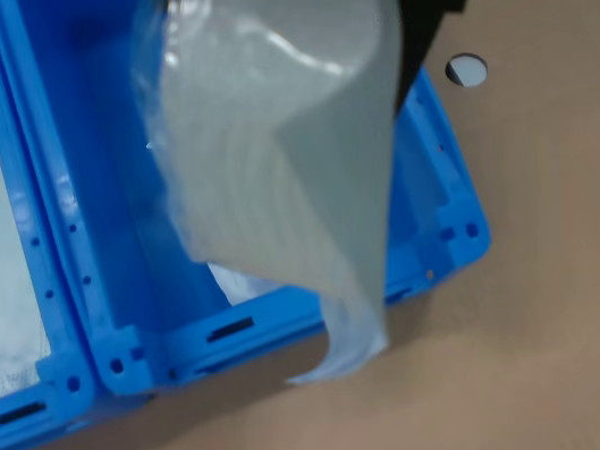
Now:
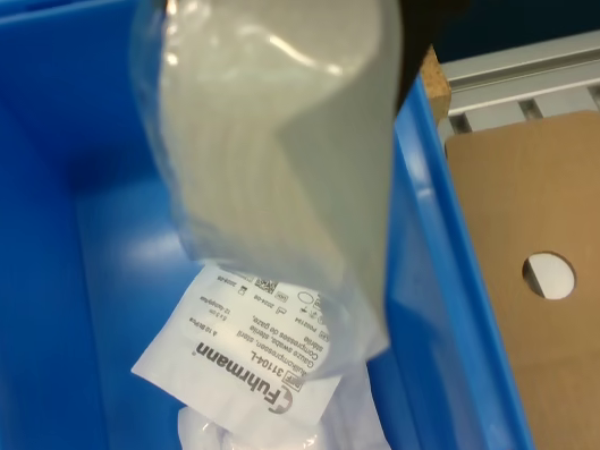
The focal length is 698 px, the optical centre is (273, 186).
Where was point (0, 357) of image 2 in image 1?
[54, 103]
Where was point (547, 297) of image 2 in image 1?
[465, 85]
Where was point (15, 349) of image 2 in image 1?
[62, 108]
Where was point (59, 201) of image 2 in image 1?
[68, 50]
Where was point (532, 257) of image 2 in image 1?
[453, 60]
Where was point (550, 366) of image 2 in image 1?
[473, 133]
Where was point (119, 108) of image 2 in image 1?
out of view
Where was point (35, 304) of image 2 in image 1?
[68, 96]
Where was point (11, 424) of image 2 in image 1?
[70, 146]
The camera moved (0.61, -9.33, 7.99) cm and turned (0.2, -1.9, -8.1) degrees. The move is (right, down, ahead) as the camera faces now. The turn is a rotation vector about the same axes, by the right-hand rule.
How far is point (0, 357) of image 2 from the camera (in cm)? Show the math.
Match in image 1: (54, 103)
Lens distortion: small
Corrected for the turn = (54, 103) rotated by (-0.2, 1.9, 8.1) degrees = (93, 78)
Disparity in y = 78 - 357 = -279 px
Pixels from centre = 78 - 186 = -108 px
Depth = (focal length × move down - pixels from centre × move ahead) / disparity = (698 × (-9.33) - (-108) × 7.99) / (-279) = (-6512.34 - (-862.92)) / (-279) = -5649.42 / (-279) = 20.2 cm
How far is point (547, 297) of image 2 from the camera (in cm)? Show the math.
Match in image 1: (465, 85)
Lens distortion: small
Corrected for the turn = (465, 85) rotated by (-0.2, 1.9, 8.1) degrees = (502, 116)
Disparity in y = 116 - 297 = -181 px
Pixels from centre = 116 - 186 = -70 px
Depth = (focal length × move down - pixels from centre × move ahead) / disparity = (698 × (-9.33) - (-70) × 7.99) / (-181) = (-6512.34 - (-559.3)) / (-181) = -5953.04 / (-181) = 32.9 cm
